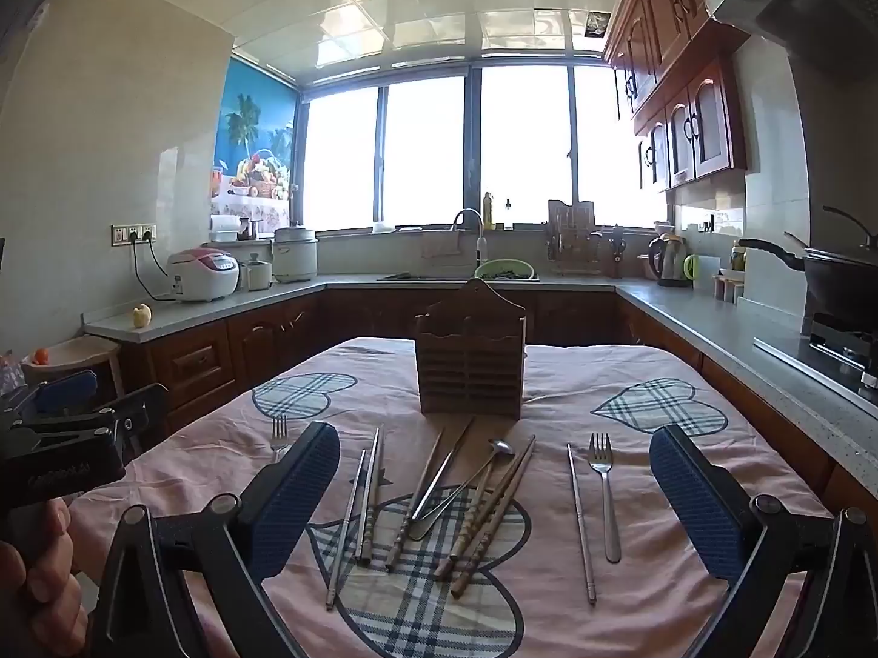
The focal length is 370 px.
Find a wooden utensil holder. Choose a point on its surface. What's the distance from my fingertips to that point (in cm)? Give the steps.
Where the fingertips would meet: pixel (495, 419), depth ≈ 12.9 cm
Wooden utensil holder: pixel (469, 342), depth ≈ 49.4 cm
Forward = object depth − fingertip depth = 49.4 − 12.9 = 36.5 cm
Right of the fingertips ≈ -3.1 cm
Down from the fingertips ≈ -0.3 cm
Straight-line distance = √(forward² + right² + down²) = √(36.5² + (-3.1)² + (-0.3)²) = 36.6 cm
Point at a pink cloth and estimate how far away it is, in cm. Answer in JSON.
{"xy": [530, 610], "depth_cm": 19.9}
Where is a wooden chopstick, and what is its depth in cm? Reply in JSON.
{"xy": [459, 585], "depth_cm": 22.1}
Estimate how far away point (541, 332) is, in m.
1.71
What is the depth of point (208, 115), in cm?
132.0
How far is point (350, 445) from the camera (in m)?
0.41
